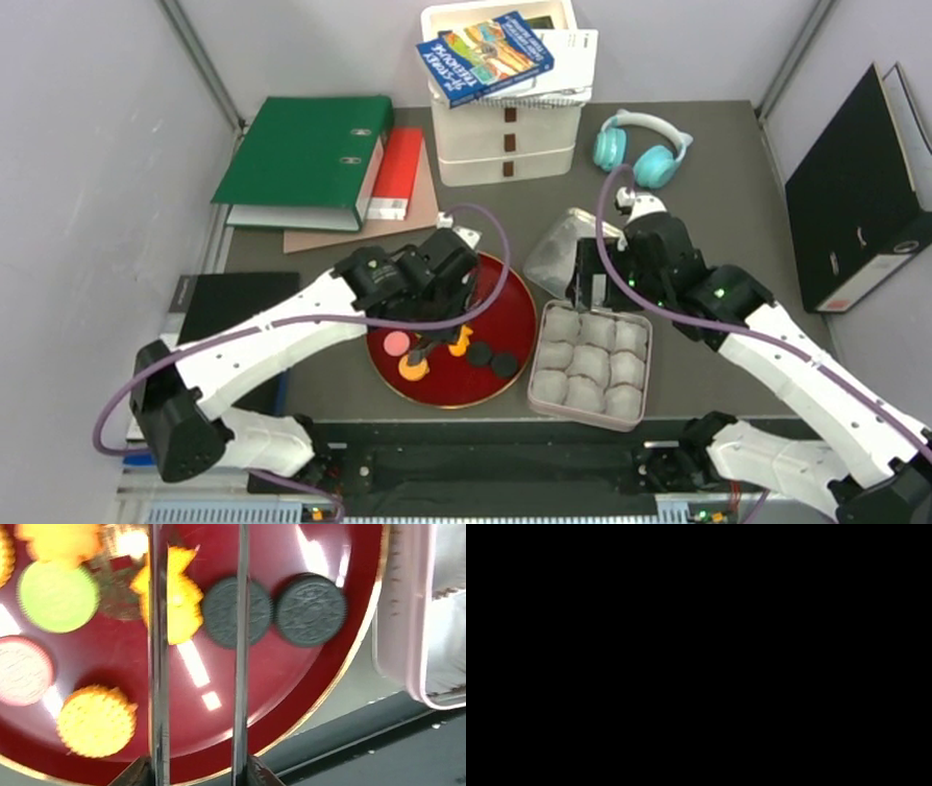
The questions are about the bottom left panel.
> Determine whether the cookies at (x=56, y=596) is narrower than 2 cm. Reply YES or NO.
NO.
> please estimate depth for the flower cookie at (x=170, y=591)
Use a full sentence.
The flower cookie at (x=170, y=591) sits 24.1 cm from the camera.
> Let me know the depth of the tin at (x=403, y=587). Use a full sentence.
Looking through the camera, the tin at (x=403, y=587) is about 23.2 cm away.
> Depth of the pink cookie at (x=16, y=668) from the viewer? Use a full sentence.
Relative to the camera, the pink cookie at (x=16, y=668) sits at a depth of 26.1 cm.
